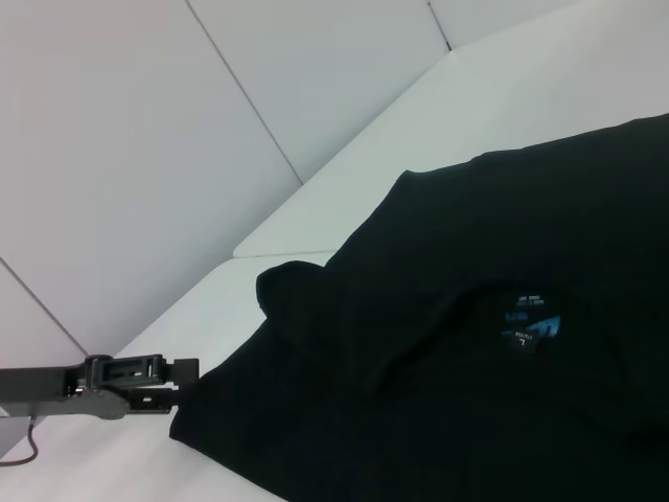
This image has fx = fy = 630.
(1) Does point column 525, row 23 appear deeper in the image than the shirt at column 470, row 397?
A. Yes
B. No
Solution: A
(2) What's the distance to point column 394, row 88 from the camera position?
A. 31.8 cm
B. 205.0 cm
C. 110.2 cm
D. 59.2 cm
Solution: C
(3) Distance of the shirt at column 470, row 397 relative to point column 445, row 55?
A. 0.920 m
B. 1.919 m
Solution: A
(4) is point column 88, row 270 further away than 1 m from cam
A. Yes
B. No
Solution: B
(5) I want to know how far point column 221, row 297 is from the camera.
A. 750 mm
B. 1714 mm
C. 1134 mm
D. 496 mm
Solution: A
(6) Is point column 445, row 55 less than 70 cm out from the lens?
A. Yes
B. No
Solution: B
